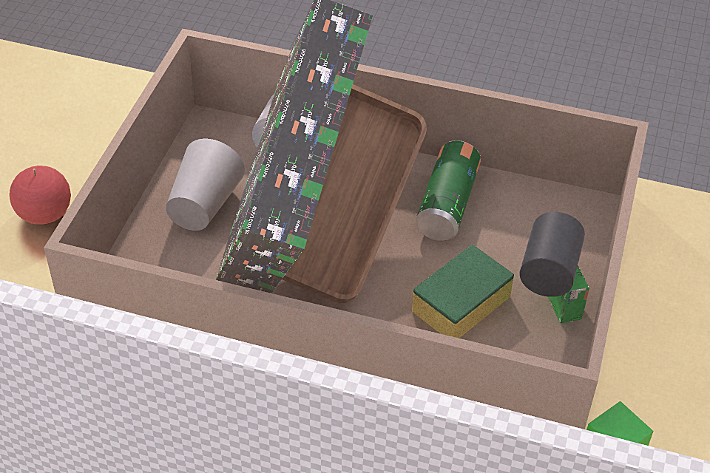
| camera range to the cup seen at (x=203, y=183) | 1.5 meters. |
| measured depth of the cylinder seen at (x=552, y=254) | 1.3 meters. |
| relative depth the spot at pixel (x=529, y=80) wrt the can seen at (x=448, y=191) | 1.4 meters. |
